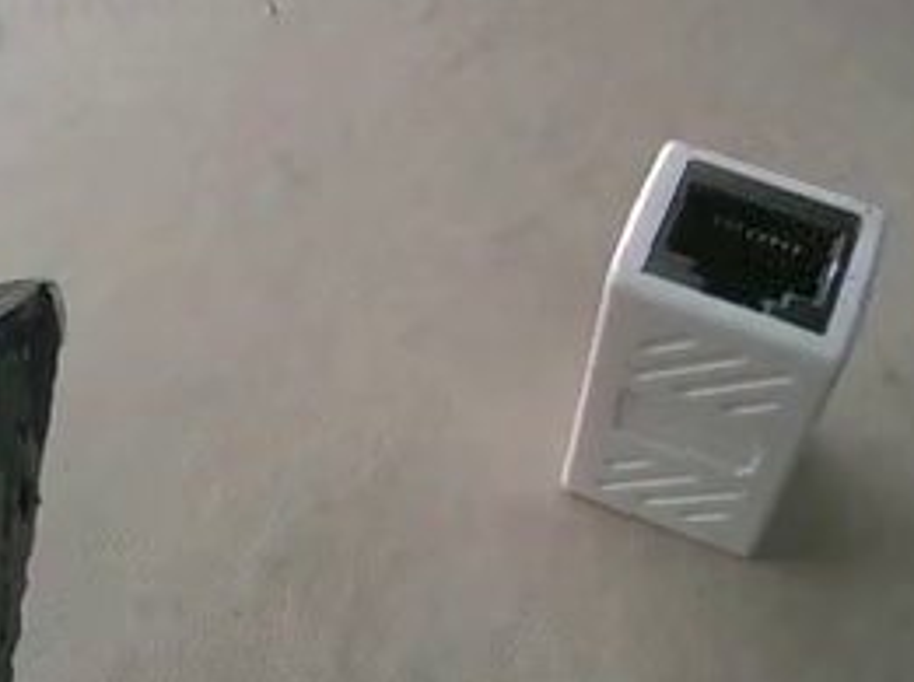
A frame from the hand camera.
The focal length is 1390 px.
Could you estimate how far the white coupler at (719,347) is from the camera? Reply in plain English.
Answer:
0.114 metres, roughly.
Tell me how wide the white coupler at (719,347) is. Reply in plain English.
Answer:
0.020 metres
